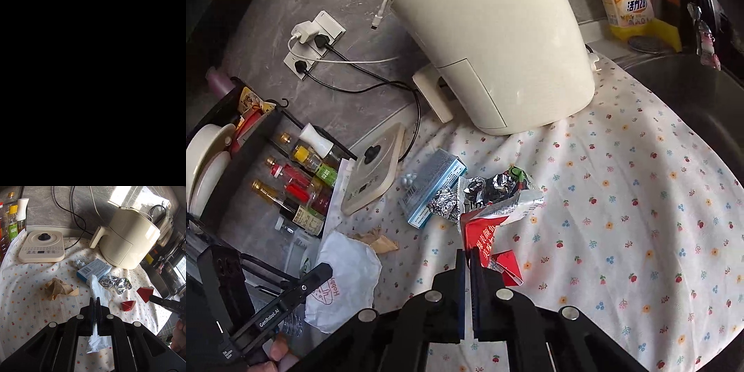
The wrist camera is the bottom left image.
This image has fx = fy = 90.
Q: Check whether the crumpled white paper bag at (98, 291) lies at a greater depth than the floral cloth at (29, 300). Answer in JSON.
A: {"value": false}
Q: Quick one: depth of point (158, 220) in inches? Roughly is fine. Answer in JSON.
A: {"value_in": 17}
Q: Please tell me the depth of the cream air fryer at (128, 242) as seen from the camera. Use inches. Roughly is fine. Answer in JSON.
A: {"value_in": 11}
Q: whats closer to the camera the blue box at (93, 269) or point (28, 333)
Answer in JSON.
A: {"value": "point (28, 333)"}
